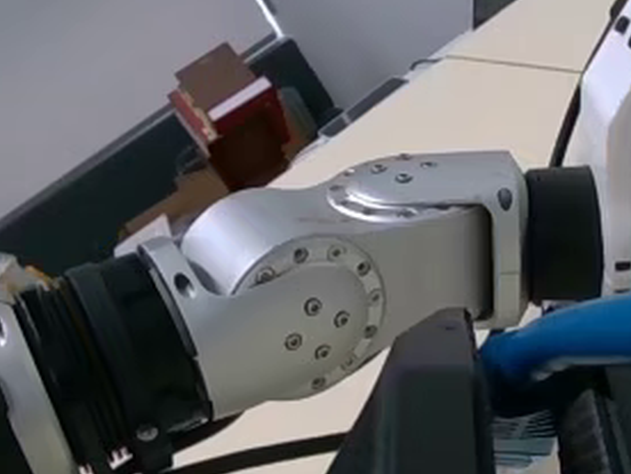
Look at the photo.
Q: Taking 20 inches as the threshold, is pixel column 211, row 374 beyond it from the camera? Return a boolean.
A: False
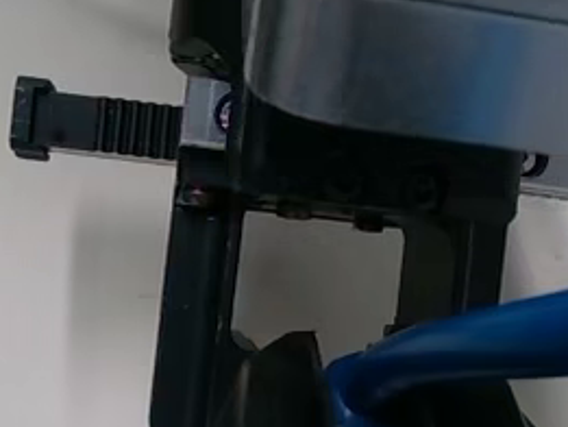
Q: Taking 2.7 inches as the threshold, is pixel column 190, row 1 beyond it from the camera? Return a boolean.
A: True
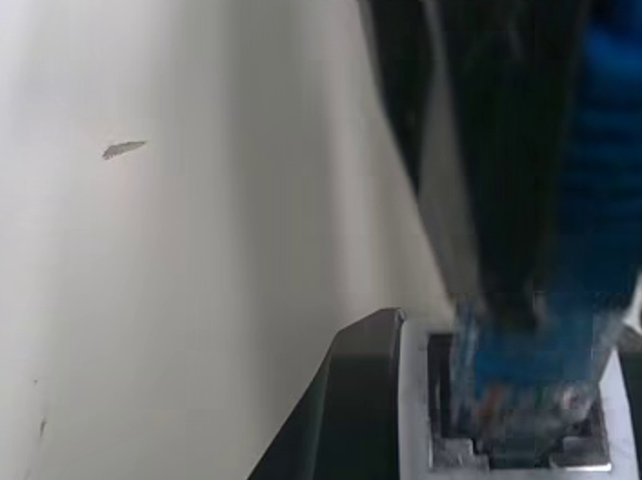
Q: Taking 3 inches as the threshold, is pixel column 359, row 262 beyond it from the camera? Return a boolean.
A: True
